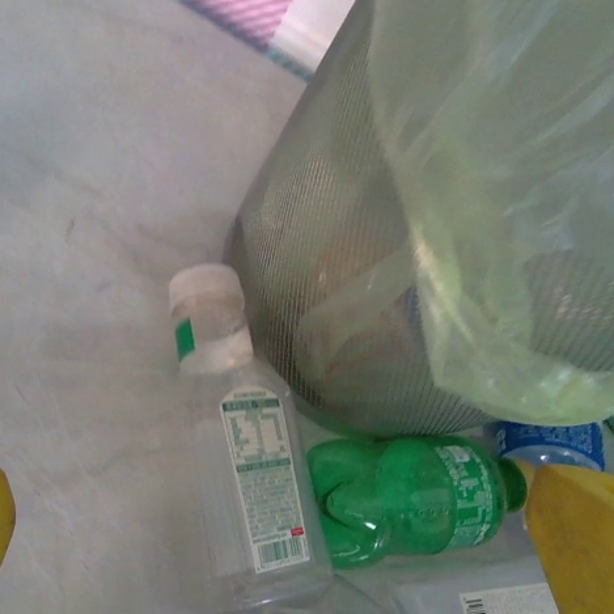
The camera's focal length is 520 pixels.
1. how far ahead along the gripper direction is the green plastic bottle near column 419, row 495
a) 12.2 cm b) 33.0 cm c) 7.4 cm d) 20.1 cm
a
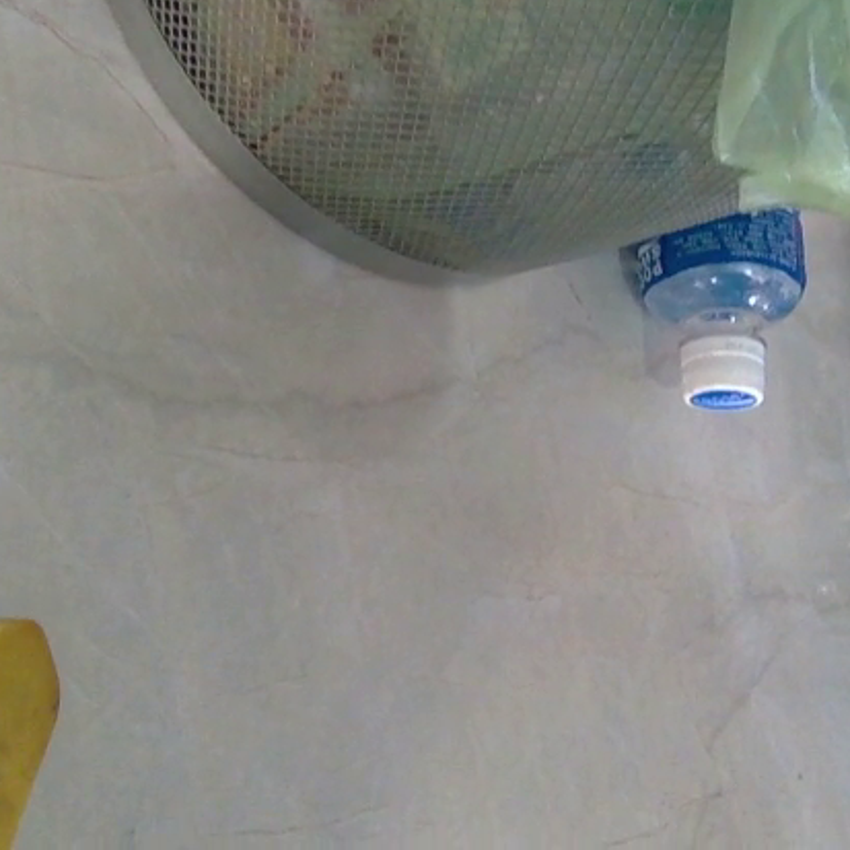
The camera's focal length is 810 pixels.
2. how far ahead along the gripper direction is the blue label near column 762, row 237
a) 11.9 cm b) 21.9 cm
b
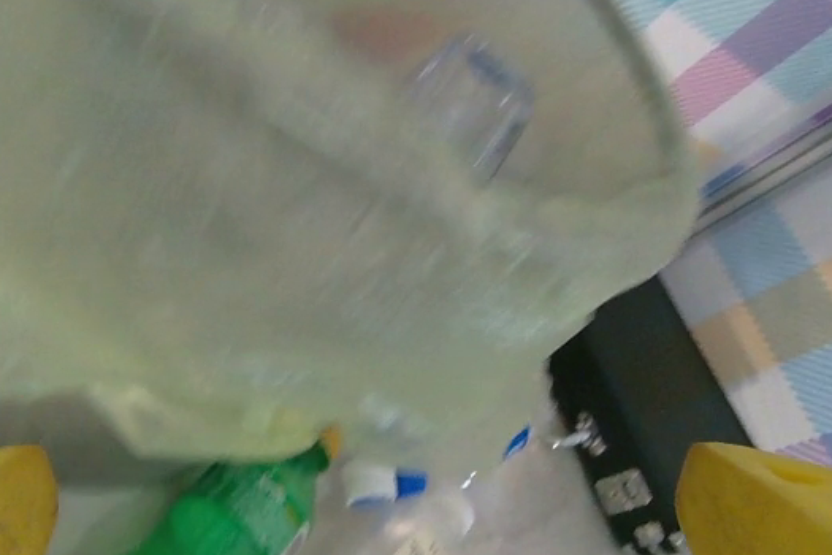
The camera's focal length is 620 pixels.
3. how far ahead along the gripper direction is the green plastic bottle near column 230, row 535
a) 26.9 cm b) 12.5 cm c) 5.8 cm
b
